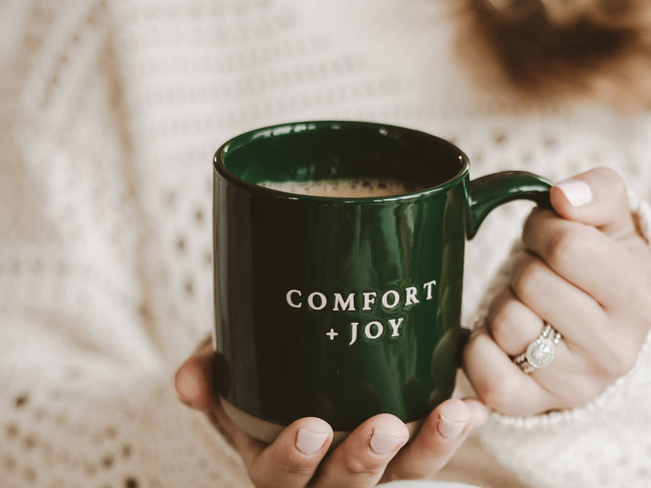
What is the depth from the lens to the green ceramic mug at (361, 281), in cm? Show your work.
Edge pixels: (212, 203), (549, 203)
True span across the line of sight ≈ 13.8 cm
Span in the image = 549 − 212 = 337 px
Focal length ≈ 900 px
Depth = focal length × true span / span in the image = 900 × 13.8 / 337 = 36.9 cm
